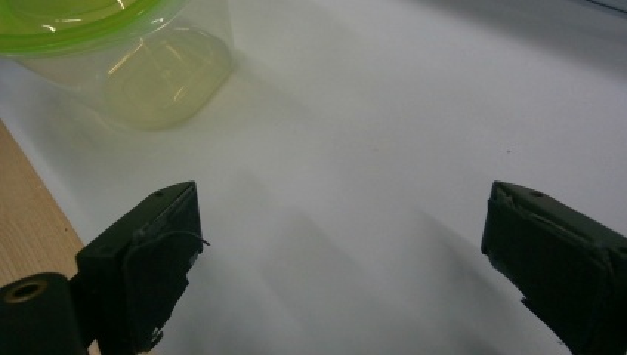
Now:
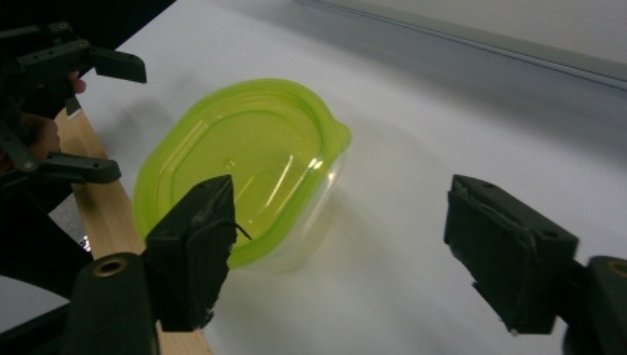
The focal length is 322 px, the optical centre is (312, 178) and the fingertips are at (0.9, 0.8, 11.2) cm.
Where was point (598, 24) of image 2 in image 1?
out of view
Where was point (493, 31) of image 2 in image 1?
out of view
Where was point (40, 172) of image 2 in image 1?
out of view
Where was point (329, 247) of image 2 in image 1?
[220, 104]
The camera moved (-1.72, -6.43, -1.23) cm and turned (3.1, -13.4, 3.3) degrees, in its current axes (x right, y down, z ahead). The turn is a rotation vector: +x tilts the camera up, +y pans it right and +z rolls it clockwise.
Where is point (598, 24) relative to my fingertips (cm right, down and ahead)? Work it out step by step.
In image 1: out of view, so can't triangulate
Depth ≈ 17.4 cm
Right of the camera ≈ 15.6 cm
Down from the camera ≈ -8.4 cm
From the fingertips = (right, down, depth) - fingertips = (15.6, -8.4, 17.4) - (0.9, 0.8, 11.2) = (14.7, -9.2, 6.2) cm
Is that point where the fingertips would close? no
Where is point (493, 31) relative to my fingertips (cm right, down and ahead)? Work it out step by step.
In image 1: out of view, so can't triangulate
Depth ≈ 19.6 cm
Right of the camera = (x - centre x) · depth / focal length = (493 - 312) · 19.6 / 322 = 11.0 cm
Down from the camera = (y - centre y) · depth / focal length = (31 - 178) · 19.6 / 322 = -8.9 cm
From the fingertips = (right, down, depth) - fingertips = (11.0, -8.9, 19.6) - (0.9, 0.8, 11.2) = (10.1, -9.7, 8.4) cm
Is that point where the fingertips would close? no
